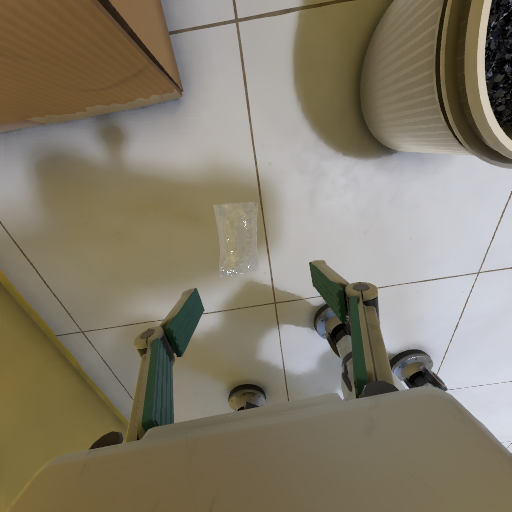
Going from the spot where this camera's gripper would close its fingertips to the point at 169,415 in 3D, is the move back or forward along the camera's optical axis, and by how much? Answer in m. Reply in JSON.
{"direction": "back", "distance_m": 0.083}

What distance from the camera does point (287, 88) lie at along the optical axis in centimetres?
24.4

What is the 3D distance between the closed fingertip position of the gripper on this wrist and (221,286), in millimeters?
211

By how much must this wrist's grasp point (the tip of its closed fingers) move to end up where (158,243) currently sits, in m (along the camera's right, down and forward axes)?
(-0.162, -0.053, 0.156)

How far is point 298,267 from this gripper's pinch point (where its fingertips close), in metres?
0.204

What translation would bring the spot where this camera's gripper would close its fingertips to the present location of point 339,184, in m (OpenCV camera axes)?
(0.127, -0.141, 0.128)

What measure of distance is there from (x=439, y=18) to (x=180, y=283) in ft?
1.336

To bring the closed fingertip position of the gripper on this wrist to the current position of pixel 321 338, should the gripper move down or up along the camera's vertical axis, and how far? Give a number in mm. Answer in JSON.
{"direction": "down", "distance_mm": 154}

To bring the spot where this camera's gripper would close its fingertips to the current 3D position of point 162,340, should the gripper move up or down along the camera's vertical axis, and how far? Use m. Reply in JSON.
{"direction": "down", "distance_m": 0.021}

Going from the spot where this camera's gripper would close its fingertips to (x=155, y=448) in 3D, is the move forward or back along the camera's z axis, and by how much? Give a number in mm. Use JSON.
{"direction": "back", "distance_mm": 126}

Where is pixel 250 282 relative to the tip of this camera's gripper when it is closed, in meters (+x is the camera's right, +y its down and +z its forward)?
(-0.010, 0.018, 0.198)

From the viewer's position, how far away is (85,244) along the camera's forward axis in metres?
0.321

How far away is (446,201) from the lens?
1.038 ft

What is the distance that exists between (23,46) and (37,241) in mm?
311

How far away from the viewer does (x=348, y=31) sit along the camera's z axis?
0.224m

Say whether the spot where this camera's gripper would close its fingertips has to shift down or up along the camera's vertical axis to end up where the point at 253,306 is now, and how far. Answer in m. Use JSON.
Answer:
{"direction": "down", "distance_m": 0.069}

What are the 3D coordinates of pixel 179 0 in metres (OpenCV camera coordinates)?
(-0.081, -0.272, 0.208)

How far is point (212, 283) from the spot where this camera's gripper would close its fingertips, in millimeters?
212

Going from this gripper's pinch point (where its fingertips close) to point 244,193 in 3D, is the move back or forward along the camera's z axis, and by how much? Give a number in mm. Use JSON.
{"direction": "forward", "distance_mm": 128}

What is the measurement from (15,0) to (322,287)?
0.221 metres
